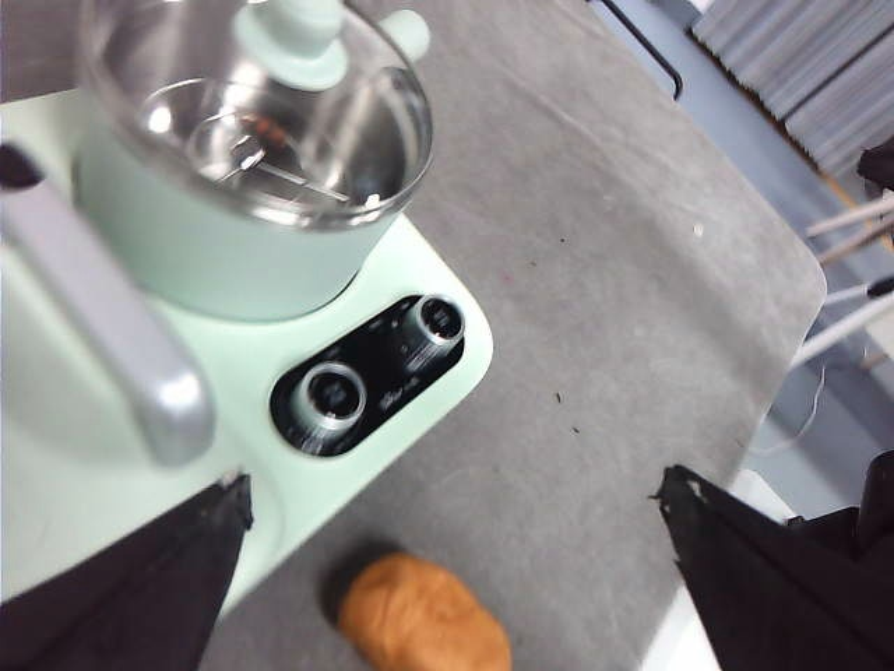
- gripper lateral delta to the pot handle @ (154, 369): Left by 10.7 cm
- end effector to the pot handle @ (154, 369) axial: 9.9 cm
